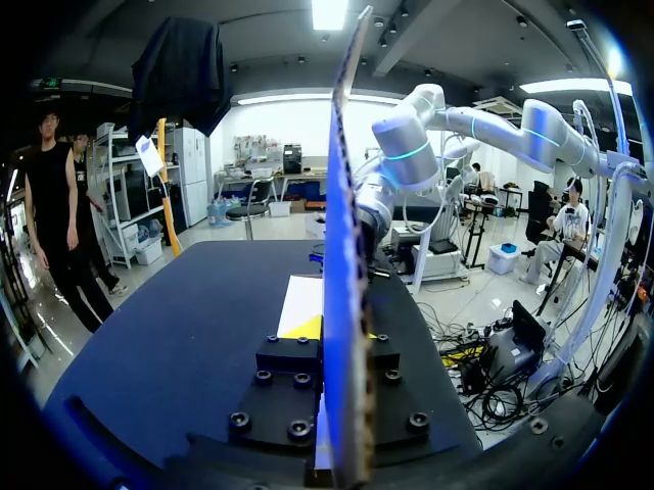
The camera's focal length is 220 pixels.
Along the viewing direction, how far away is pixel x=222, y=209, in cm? Estimated at 347.3cm.
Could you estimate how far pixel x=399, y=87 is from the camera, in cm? Looks like 369.2cm.
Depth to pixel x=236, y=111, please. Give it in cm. About 419.4cm.
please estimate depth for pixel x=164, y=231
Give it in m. 2.784m or so.
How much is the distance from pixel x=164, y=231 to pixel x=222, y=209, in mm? Roughly 1134mm.
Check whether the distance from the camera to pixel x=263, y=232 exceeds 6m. no
